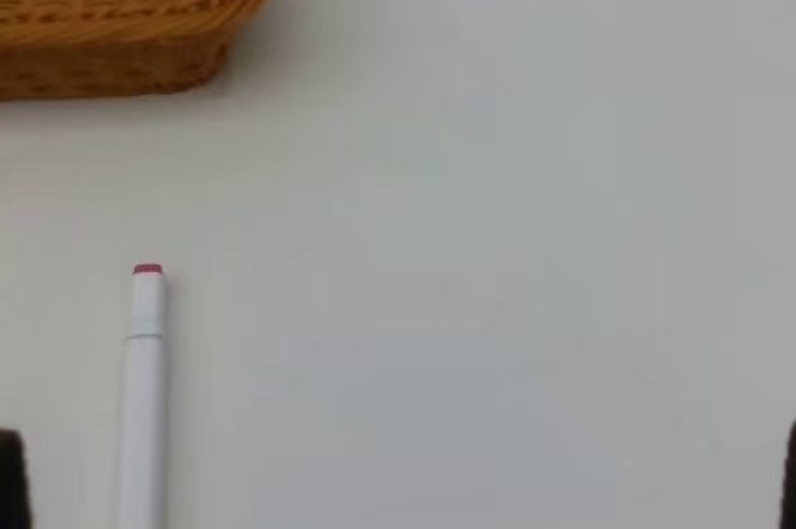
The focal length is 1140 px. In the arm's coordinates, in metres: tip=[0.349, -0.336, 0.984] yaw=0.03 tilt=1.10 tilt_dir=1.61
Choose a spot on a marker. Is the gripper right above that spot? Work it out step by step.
Marker: at (138, 450)
Where the gripper would land: below the picture
Gap right in the picture ≈ -0.094 m
Gap up in the picture ≈ 0.142 m
Picture right, in the arm's axes = (cos(yaw), sin(yaw)) = (cos(0.03), sin(0.03)) = (1.000, 0.030)
Picture up, in the arm's axes = (-sin(yaw), cos(yaw)) = (-0.030, 1.000)
Move = gap right × picture right + gap up × picture up = -0.094 × (1.000, 0.030) + 0.142 × (-0.030, 1.000) = (-0.098, 0.139) m
New position = tip + move = (0.349, -0.336) + (-0.098, 0.139) = (0.251, -0.197) m
Length of the move = √((-0.098)² + 0.139²) = 0.170 m
Lined up (within 0.02 m)? 0.170 ≥ 0.02, so no
